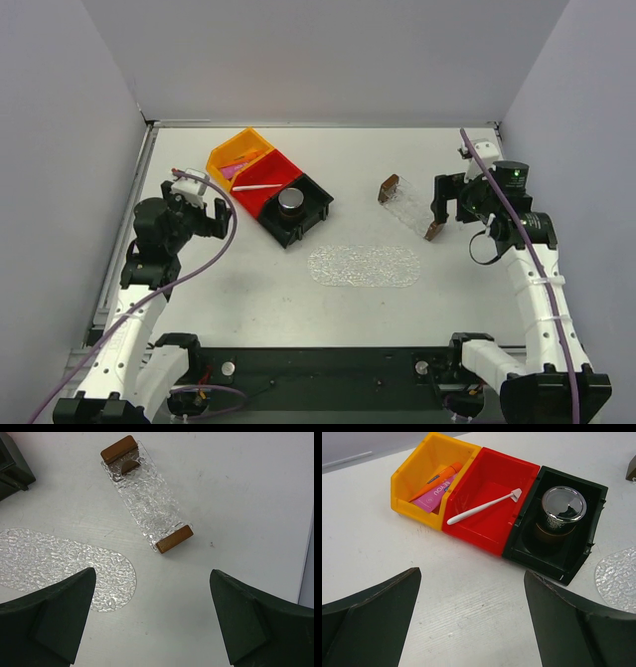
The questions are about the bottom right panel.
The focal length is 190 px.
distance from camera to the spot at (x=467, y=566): 0.364 m
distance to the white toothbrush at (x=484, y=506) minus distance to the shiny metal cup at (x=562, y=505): 0.093 m
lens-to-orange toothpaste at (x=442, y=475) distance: 0.401 m
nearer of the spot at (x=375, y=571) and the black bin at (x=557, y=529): The black bin at (x=557, y=529)
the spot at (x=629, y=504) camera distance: 0.403 m
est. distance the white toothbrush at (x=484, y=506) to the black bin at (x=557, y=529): 0.146 m
